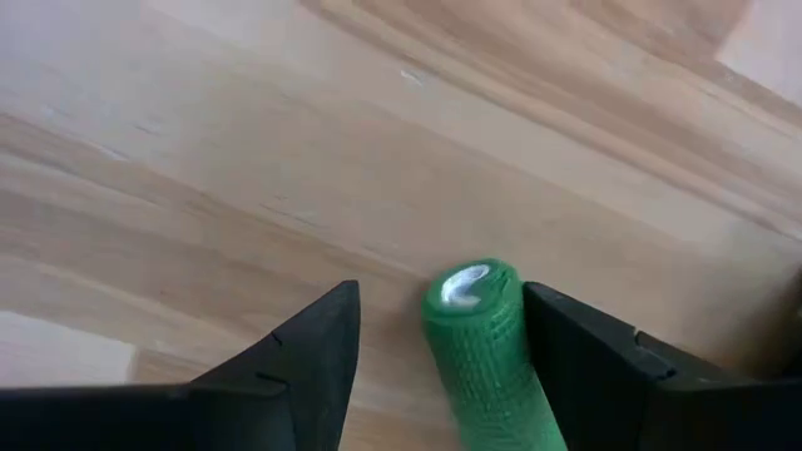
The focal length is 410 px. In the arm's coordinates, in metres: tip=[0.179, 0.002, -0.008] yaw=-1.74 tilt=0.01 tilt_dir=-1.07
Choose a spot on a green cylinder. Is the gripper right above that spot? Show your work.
Green cylinder: at (483, 345)
Where the gripper would land: (449, 297)
Offset right in the picture ≈ 0.007 m
Offset up in the picture ≈ -0.004 m
Picture right, in the arm's axes = (cos(yaw), sin(yaw)) = (cos(-1.74), sin(-1.74)) = (-0.168, -0.986)
Picture up, in the arm's axes = (-sin(yaw), cos(yaw)) = (0.986, -0.168)
Move = offset right × picture right + offset up × picture up = 0.007 × (-0.168, -0.986) + (-0.004) × (0.986, -0.168) = (-0.005, -0.006) m
Target = tip + move = (0.179, 0.002) + (-0.005, -0.006) = (0.174, -0.004) m
Length of the move = √((-0.005)² + (-0.006)²) = 0.008 m
Lined up (within 0.02 m)? 0.008 < 0.02, so yes
